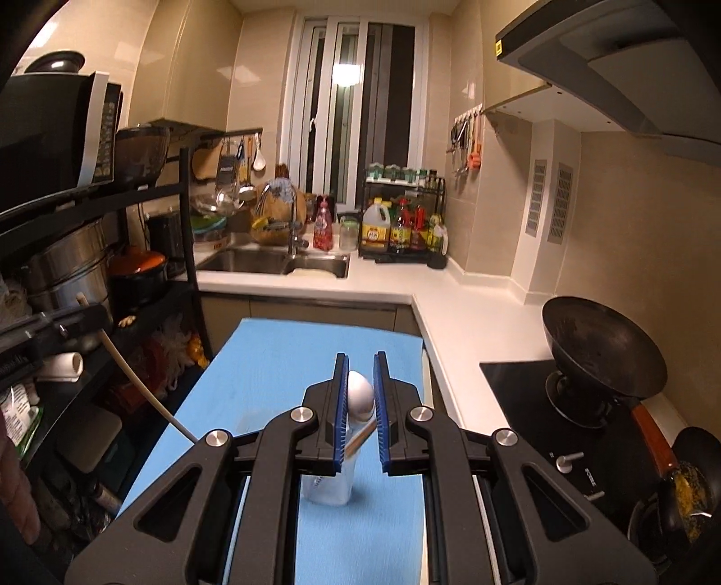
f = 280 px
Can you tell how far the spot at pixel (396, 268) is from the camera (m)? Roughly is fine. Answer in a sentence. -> Its depth is about 1.19 meters.
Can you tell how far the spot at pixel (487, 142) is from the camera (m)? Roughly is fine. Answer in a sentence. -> Its depth is about 0.82 meters.
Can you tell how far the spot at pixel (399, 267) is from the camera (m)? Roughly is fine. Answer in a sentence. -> Its depth is about 1.21 meters.
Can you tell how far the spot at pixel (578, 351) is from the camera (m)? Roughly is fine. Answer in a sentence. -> Its depth is about 0.49 meters.
